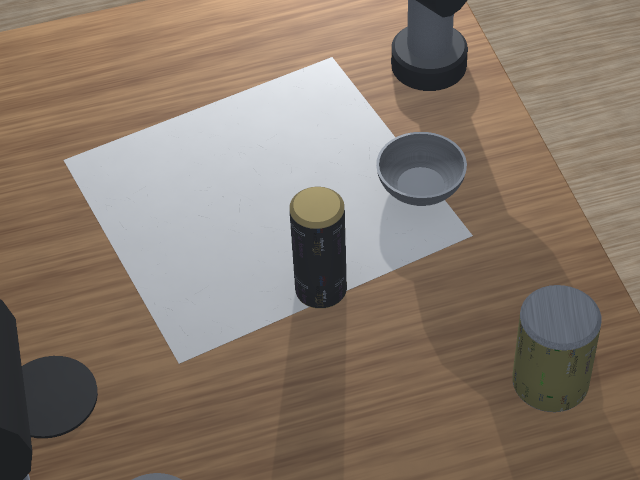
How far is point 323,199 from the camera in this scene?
4.562 ft

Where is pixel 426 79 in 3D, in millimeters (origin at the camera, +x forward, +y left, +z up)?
(1653, -121, 183)

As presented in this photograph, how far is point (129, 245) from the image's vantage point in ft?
5.042

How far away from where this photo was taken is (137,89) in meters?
1.690

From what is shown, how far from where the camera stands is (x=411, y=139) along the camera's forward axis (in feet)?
5.193

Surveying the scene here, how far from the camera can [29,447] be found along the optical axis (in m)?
0.780

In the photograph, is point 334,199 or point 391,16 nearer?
point 334,199

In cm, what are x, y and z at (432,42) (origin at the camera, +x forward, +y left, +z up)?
(163.4, -12.7, 22.3)

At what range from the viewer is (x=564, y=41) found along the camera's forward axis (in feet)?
10.102

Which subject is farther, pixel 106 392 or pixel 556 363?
pixel 106 392

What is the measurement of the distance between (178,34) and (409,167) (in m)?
0.355

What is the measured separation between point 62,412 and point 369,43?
0.602 meters

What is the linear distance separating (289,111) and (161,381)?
38.9cm

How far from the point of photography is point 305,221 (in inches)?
54.12

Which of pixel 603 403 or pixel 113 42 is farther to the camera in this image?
pixel 113 42

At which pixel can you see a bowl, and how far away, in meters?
(421, 168), 1.589 meters

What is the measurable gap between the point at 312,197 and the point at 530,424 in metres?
0.300

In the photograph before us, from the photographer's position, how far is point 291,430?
54.43 inches
